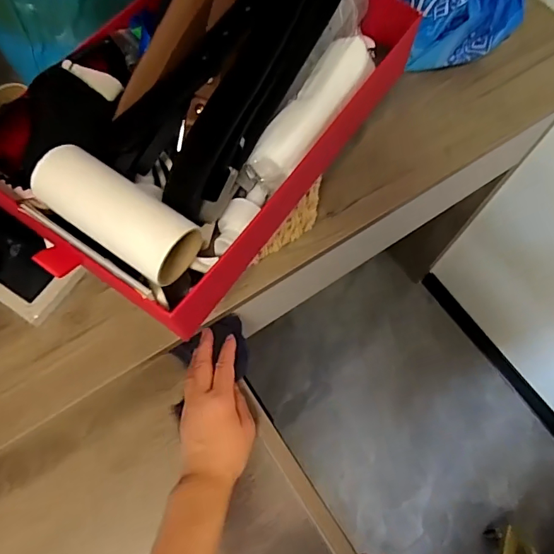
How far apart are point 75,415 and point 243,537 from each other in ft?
0.813

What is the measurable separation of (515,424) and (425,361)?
0.247m

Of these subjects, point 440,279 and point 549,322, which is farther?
point 440,279

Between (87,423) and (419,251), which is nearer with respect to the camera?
(87,423)

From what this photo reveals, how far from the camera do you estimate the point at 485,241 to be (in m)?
0.960

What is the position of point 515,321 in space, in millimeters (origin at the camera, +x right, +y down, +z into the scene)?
(534, 100, 1016)

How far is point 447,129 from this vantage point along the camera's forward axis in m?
0.543

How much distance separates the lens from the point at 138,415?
56.9 cm

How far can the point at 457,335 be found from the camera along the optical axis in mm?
1172

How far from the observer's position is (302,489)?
0.443 metres

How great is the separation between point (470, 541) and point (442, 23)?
1046 millimetres

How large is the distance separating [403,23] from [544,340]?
0.822m

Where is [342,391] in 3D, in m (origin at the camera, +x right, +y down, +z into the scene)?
(0.164, 0.287, 1.135)

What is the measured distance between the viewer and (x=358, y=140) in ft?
1.738

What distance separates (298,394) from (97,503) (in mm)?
643

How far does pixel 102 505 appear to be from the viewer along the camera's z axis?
1.743 ft

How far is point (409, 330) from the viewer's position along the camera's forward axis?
1188 millimetres

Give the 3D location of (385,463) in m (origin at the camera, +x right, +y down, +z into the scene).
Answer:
(0.258, 0.442, 1.075)

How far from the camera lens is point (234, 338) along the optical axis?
48.2cm

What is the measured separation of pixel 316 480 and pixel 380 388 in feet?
0.884

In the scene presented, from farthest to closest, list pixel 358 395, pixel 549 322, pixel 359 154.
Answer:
pixel 358 395
pixel 549 322
pixel 359 154

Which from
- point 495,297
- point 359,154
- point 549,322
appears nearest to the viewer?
point 359,154
